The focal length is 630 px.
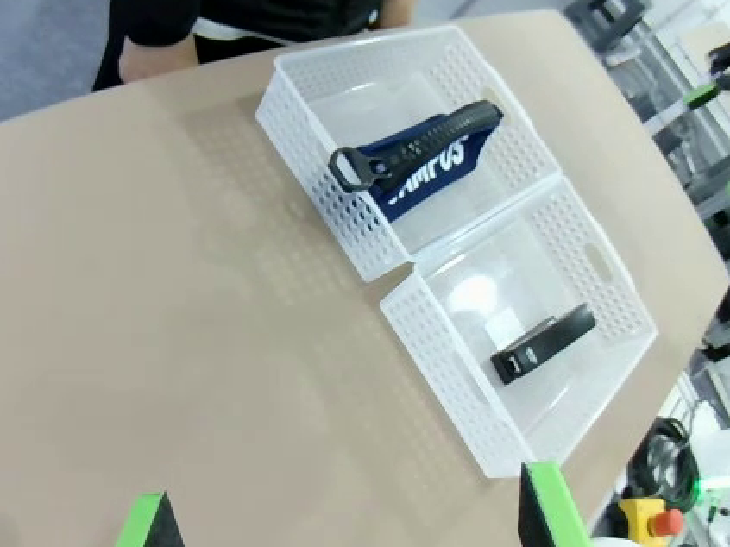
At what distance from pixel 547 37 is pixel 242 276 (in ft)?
2.516

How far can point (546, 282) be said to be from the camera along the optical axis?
0.710 m

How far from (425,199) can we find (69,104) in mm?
365

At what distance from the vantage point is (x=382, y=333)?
1.823 ft

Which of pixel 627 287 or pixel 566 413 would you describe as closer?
pixel 566 413

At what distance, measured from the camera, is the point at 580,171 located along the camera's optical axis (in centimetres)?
86.3

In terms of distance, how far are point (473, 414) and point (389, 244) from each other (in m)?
0.164

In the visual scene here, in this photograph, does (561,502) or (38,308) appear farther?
(38,308)

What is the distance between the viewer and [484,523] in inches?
20.95

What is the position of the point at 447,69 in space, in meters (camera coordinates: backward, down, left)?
(-0.724, -0.244, -0.102)

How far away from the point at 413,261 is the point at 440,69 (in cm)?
33.0

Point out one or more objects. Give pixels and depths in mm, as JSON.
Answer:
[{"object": "pouch", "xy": [416, 164], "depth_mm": 560}, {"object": "stapler", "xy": [542, 344], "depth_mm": 603}]

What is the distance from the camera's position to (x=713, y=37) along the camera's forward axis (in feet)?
8.207

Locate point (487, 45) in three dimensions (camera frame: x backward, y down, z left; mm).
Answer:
(-867, -333, -183)

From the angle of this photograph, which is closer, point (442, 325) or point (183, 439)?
point (183, 439)

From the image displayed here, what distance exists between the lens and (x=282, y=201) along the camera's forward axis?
1.826 feet

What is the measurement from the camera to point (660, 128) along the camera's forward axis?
233.0 cm

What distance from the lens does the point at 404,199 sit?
0.610 metres
